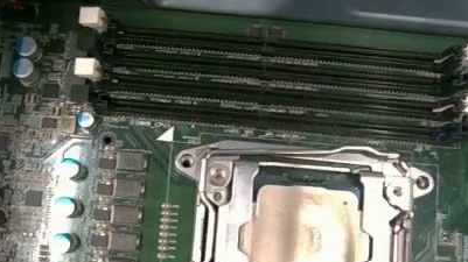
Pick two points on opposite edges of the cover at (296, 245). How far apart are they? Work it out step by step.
Actual size ≈ 8.2 cm
Edges: (194, 241), (410, 250)
Size in pixels = √((410 − 194)² + (250 − 241)²) = 216 px
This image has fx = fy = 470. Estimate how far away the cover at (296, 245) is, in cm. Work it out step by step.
Depth = focal length × actual size ÷ size in pixels = 470 × 8.2 ÷ 216 = 17.8 cm
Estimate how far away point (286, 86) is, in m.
0.185
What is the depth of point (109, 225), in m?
0.180
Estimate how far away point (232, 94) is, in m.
0.184
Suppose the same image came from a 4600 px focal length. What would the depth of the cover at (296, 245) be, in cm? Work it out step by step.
Depth = focal length × actual size ÷ size in pixels = 4600 × 8.2 ÷ 216 = 174.6 cm
